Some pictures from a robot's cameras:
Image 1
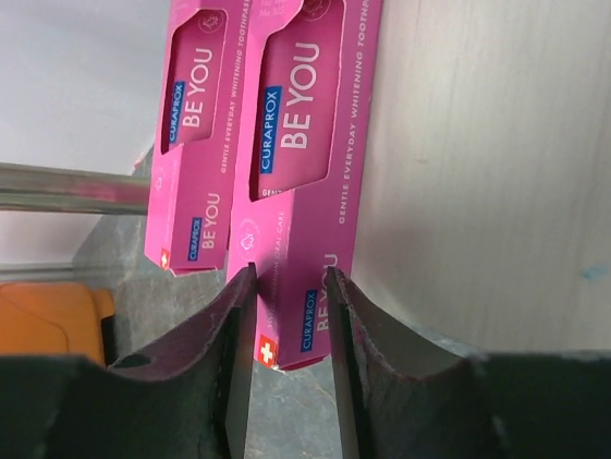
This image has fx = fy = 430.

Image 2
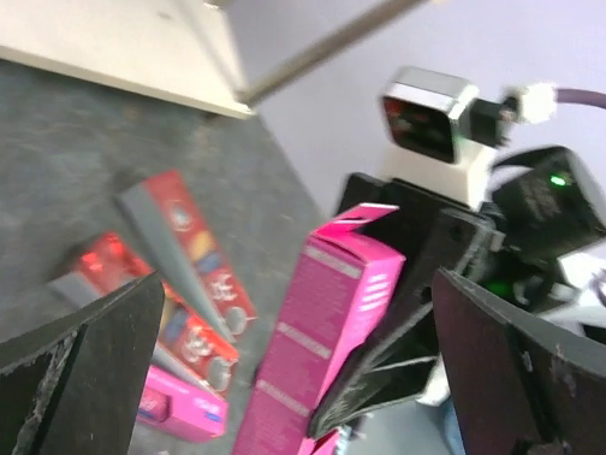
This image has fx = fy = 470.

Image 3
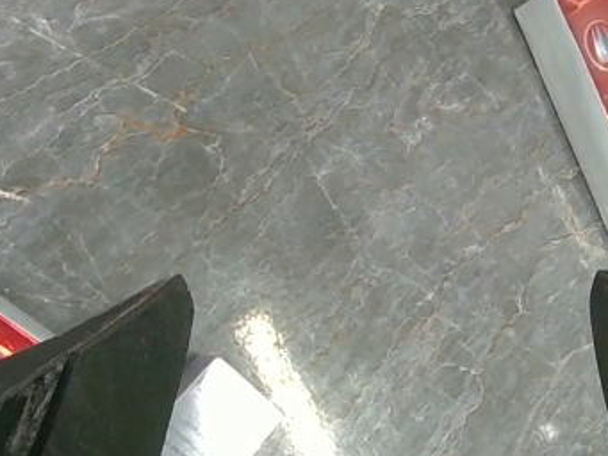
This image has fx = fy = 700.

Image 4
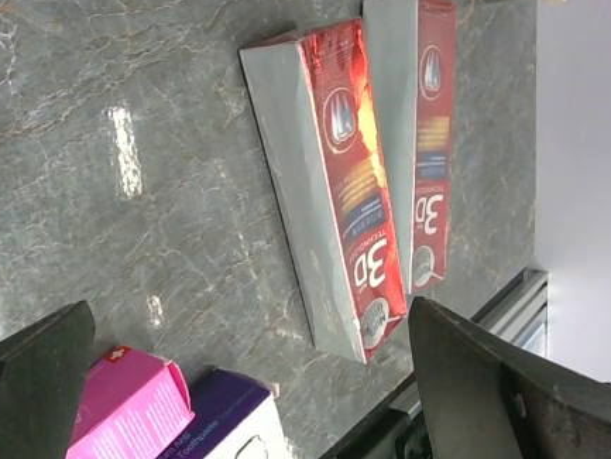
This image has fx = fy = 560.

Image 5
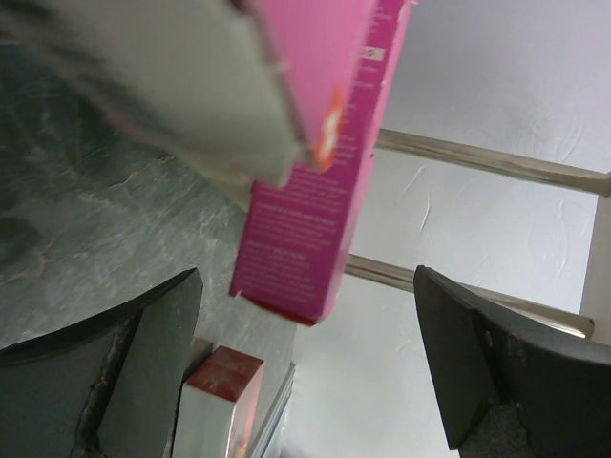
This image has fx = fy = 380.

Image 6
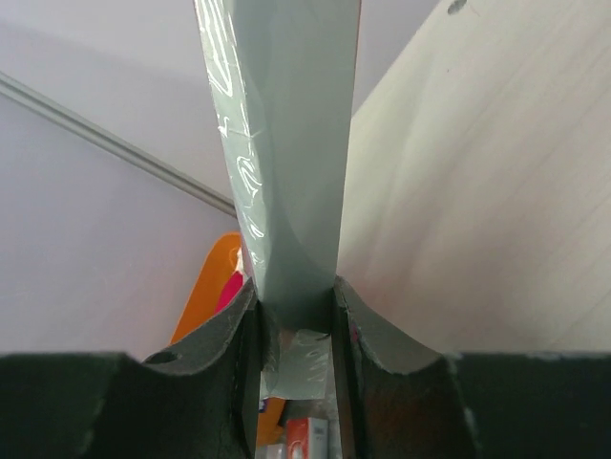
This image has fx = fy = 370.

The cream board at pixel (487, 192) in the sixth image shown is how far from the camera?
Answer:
14.7 cm
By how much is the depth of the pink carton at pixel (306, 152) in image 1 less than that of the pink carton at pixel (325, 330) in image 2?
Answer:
4.8 cm
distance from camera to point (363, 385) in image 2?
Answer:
22.1 cm
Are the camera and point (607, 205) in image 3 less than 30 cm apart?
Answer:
no
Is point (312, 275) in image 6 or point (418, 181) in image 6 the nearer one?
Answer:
point (312, 275) in image 6
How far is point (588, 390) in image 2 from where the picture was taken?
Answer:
6.8 cm
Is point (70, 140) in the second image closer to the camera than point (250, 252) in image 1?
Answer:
no
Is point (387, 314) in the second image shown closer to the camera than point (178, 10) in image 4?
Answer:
yes
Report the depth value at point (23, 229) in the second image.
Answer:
40.1 cm
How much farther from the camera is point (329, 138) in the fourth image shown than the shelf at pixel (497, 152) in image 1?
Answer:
17.5 cm
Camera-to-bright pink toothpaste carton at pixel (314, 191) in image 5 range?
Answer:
11.2 cm
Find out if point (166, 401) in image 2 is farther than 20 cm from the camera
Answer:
yes
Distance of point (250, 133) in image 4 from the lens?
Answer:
30.3 cm
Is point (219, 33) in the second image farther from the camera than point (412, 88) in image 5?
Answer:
yes
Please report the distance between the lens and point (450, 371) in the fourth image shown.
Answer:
12.0 cm
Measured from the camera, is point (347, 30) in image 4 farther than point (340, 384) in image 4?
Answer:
no
